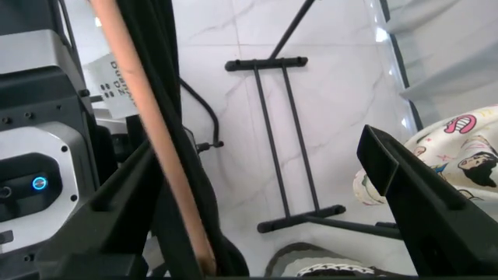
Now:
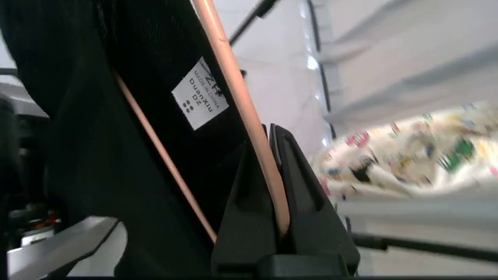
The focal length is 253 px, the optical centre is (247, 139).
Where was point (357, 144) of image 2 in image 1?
[459, 130]
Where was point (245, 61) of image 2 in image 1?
[304, 46]
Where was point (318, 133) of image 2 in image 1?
[396, 113]
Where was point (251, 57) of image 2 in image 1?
[312, 41]
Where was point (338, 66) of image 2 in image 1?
[413, 32]
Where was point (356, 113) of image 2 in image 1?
[443, 84]
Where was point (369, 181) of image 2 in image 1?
[494, 187]
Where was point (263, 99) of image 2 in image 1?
[328, 84]
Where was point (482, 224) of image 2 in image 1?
out of view
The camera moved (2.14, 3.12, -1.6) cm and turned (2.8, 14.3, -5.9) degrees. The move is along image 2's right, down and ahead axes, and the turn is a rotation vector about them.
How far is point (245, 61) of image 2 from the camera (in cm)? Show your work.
In image 1: (304, 46)
Lens distortion: small
With the camera's turn undone = (304, 46) rotated by (-2.8, -14.3, 5.9) degrees = (248, 65)
Parallax in y = 65 - 61 = 4 px, too small to triangulate
Depth ≈ 135.6 cm
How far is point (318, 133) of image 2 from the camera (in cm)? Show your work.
In image 1: (396, 113)
Lens distortion: small
With the camera's turn undone = (396, 113) rotated by (-2.8, -14.3, 5.9) degrees = (321, 138)
Parallax in y = 138 - 133 = 5 px, too small to triangulate
Depth ≈ 152.1 cm
